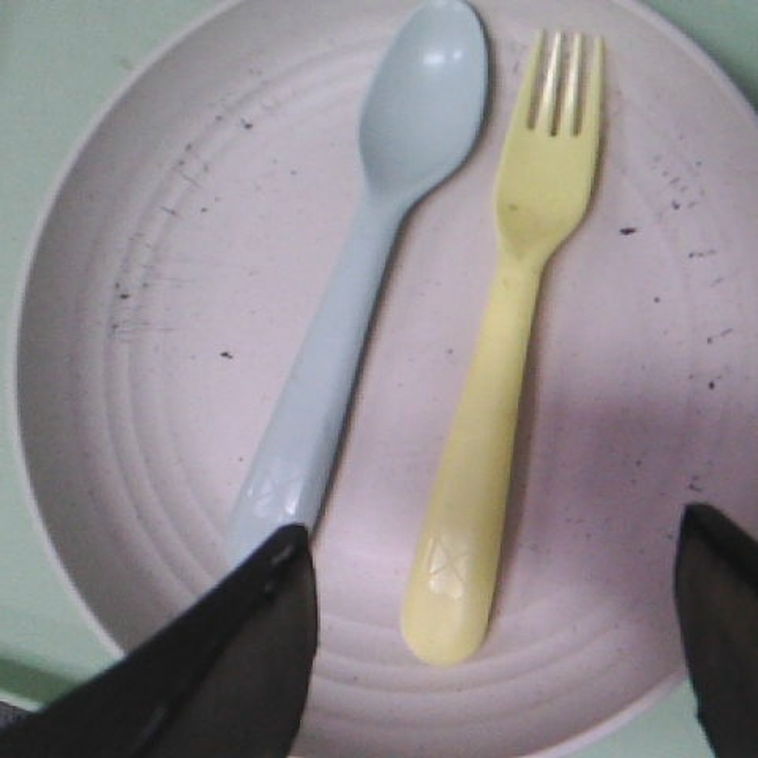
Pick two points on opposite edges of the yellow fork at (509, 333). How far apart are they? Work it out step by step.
Physical span ≈ 16.3 cm
Opposite edges: (434, 662), (578, 35)
Span in the image = √((578 − 434)² + (662 − 35)²) = 643 px
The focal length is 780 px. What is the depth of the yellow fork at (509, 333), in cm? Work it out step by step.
Depth = focal length × physical span ÷ span in the image = 780 × 16.3 ÷ 643 = 19.8 cm
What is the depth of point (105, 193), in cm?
20.9
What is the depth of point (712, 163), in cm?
19.3
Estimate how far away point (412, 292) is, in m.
0.208
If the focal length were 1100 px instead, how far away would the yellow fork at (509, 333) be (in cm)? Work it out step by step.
Depth = focal length × physical span ÷ span in the image = 1100 × 16.3 ÷ 643 = 27.9 cm
